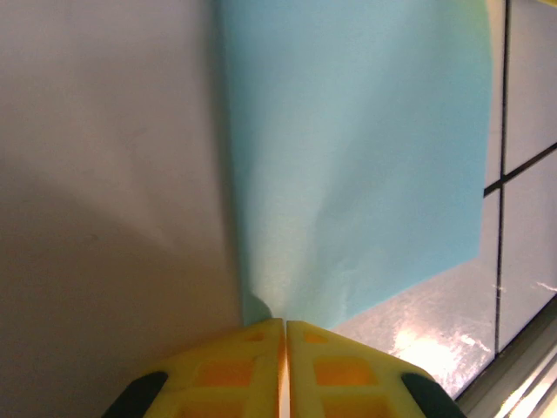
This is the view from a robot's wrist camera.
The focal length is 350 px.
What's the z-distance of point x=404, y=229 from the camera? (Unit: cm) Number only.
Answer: 11.3
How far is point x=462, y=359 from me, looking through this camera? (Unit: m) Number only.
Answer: 0.159
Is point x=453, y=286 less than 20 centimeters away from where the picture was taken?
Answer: Yes
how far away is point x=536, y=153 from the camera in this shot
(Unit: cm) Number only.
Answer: 15.3
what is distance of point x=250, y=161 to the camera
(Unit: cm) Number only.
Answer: 7.7
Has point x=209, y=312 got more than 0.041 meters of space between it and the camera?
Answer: Yes
